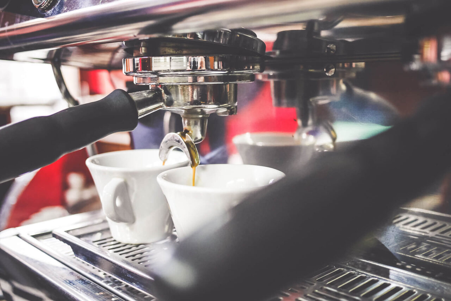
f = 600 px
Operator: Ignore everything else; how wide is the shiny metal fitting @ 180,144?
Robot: To fit around the shiny metal fitting @ 180,144, the fingers should spread 2.5 cm.
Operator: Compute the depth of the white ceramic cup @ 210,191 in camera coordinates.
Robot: The white ceramic cup @ 210,191 lies at roughly 35.2 cm from the camera.
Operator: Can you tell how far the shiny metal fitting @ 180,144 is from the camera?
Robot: Measured from the camera, the shiny metal fitting @ 180,144 is 39.4 cm away.
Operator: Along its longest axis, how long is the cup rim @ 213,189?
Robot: In real life, the cup rim @ 213,189 is about 7.6 cm long.
